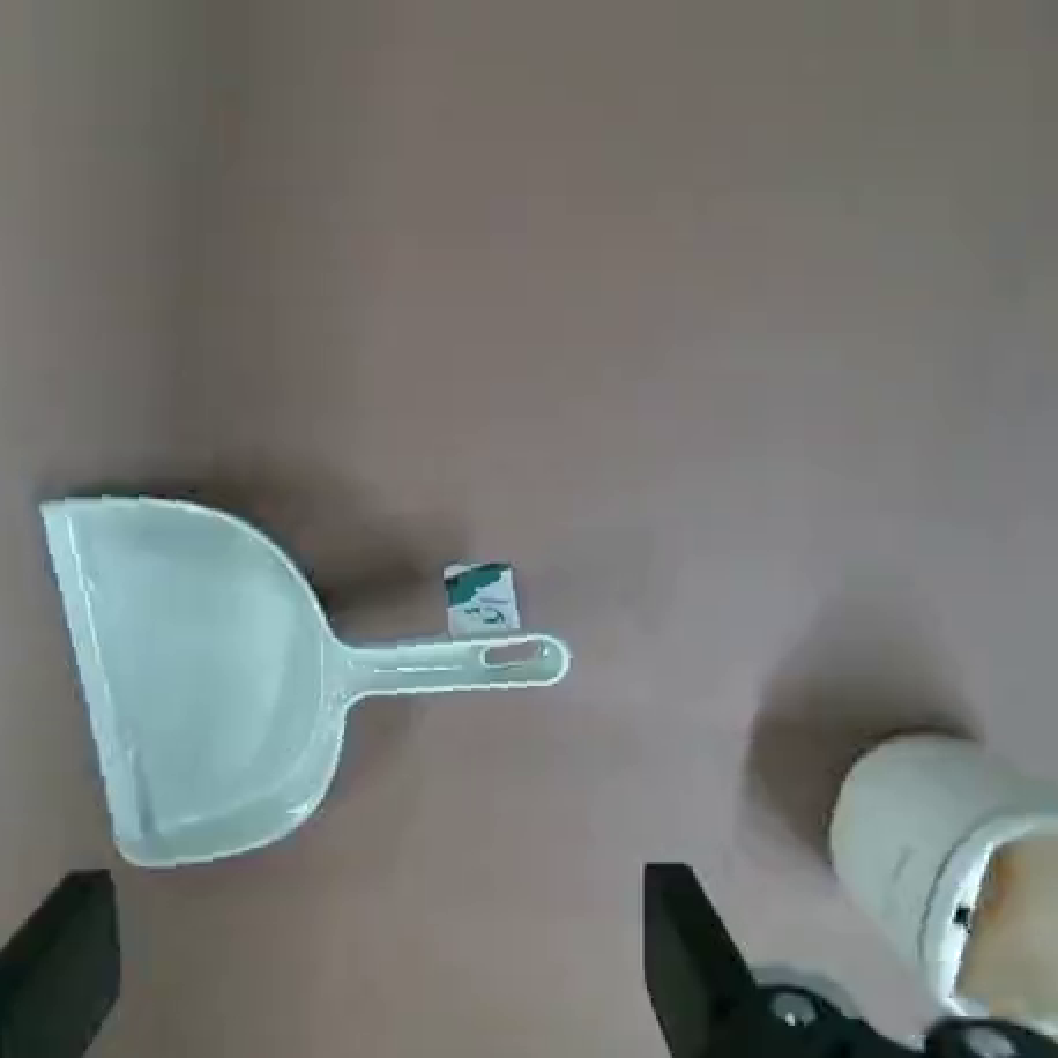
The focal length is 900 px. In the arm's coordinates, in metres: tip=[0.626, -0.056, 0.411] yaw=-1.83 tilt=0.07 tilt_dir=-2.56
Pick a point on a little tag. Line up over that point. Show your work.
Little tag: pixel (477, 597)
Where the gripper would land: (390, 540)
Offset right in the picture ≈ 0.051 m
Offset up in the picture ≈ -0.033 m
Picture right, in the arm's axes = (cos(yaw), sin(yaw)) = (cos(-1.83), sin(-1.83)) = (-0.256, -0.967)
Picture up, in the arm's axes = (-sin(yaw), cos(yaw)) = (0.967, -0.256)
Move = offset right × picture right + offset up × picture up = 0.051 × (-0.256, -0.967) + (-0.033) × (0.967, -0.256) = (-0.045, -0.041) m
Goal = tip + move = (0.626, -0.056) + (-0.045, -0.041) = (0.581, -0.097) m
Distance to move = √((-0.045)² + (-0.041)²) = 0.061 m
Lined up before moving (within 0.02 m)? 0.061 ≥ 0.02, so no
